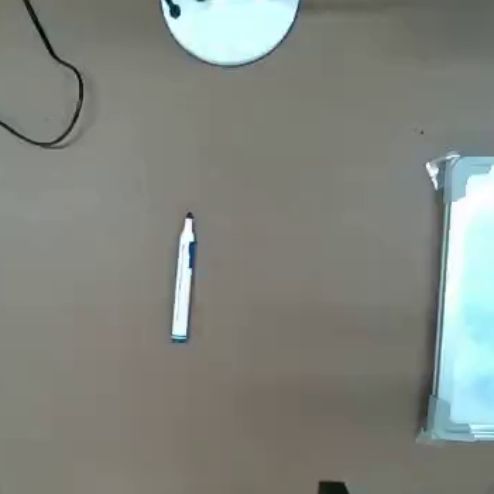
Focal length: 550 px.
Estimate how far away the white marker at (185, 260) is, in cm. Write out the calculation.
True size ≈ 13.5 cm
Opposite edges: (179, 342), (189, 214)
Size in the image = √((189 - 179)² + (342 - 214)²) = 128 px
Depth = focal length · true size / size in the image = 550 · 13.5 / 128 = 58.0 cm
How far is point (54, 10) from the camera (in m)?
0.561
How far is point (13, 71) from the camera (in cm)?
56.9
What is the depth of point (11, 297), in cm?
59.3
